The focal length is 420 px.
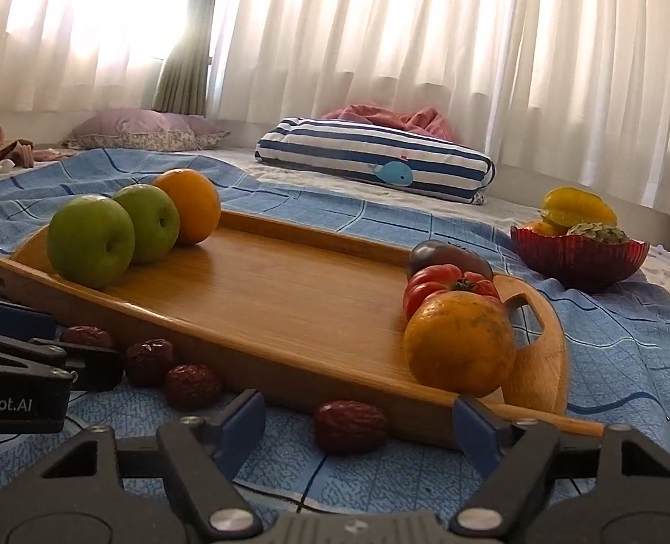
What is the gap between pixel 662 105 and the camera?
1290 mm

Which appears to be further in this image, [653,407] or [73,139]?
[73,139]

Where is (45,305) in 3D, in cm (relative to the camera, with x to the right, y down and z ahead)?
(-16.9, 1.7, 20.5)

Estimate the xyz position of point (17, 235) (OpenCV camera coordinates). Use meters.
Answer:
(-0.311, -0.041, 0.330)

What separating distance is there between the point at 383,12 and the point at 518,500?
6.238 feet

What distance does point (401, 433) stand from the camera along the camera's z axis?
16.6 cm

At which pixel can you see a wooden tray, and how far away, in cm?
[278,296], 28.4 cm

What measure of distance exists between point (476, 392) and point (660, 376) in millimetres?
204

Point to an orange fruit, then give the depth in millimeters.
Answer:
[458,342], 174 millimeters

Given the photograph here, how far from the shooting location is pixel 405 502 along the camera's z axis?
5.26 inches

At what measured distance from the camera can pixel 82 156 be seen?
64.5 centimetres

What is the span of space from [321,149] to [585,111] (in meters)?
1.12

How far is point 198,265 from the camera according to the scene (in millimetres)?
315

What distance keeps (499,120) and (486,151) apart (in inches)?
5.66

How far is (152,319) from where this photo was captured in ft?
0.61

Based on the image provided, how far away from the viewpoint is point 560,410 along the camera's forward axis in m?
0.17

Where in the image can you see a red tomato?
(439, 282)

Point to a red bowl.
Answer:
(578, 258)

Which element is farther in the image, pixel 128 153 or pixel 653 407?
pixel 128 153

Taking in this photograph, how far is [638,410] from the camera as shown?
18.6cm

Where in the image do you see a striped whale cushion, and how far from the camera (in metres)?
(374, 162), 1.186 metres

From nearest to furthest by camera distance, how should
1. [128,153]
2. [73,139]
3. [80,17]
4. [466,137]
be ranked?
1. [128,153]
2. [80,17]
3. [73,139]
4. [466,137]
